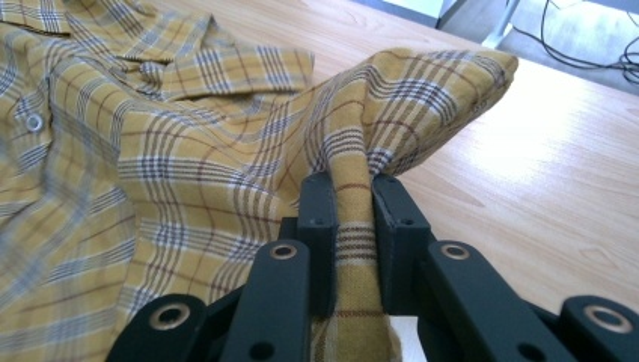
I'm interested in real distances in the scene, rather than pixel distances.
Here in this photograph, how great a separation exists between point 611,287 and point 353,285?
208mm

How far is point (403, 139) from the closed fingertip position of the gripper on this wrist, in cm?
2.9

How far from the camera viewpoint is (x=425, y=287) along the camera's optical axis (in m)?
0.07

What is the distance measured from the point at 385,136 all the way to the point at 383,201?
0.081ft

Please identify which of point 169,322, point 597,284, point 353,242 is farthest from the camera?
point 597,284

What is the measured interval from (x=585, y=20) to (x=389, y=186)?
2300mm

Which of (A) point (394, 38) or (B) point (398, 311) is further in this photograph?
(A) point (394, 38)

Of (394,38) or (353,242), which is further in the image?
(394,38)

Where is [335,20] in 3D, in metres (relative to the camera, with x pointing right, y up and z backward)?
(0.019, 0.184, -0.375)

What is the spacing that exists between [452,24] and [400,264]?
6.203 feet

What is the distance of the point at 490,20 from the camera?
169.2cm

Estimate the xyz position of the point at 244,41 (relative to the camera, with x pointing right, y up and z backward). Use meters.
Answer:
(-0.077, 0.145, -0.339)

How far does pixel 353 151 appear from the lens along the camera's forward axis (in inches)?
3.83

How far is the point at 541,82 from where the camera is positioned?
1.044ft

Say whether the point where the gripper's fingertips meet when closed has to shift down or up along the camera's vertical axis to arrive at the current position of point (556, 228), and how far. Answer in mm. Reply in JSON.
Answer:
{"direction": "down", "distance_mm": 25}

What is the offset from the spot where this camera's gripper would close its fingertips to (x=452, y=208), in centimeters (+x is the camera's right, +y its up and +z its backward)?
(8.3, -1.3, -11.2)

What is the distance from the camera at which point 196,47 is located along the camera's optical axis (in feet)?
1.03

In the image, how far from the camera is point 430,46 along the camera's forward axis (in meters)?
0.35

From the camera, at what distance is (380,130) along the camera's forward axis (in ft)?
0.34

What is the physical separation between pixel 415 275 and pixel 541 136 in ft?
0.86

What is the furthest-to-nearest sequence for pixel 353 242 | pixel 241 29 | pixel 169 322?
pixel 241 29 → pixel 353 242 → pixel 169 322

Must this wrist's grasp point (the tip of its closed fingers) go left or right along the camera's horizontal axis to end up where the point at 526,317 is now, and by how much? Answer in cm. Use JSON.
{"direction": "right", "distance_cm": 2.4}

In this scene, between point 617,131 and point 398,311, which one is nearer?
point 398,311

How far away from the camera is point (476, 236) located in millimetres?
212

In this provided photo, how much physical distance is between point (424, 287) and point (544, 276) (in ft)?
0.57

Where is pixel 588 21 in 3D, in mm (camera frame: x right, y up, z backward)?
(1418, 835, -1713)

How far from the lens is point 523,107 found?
29.2cm
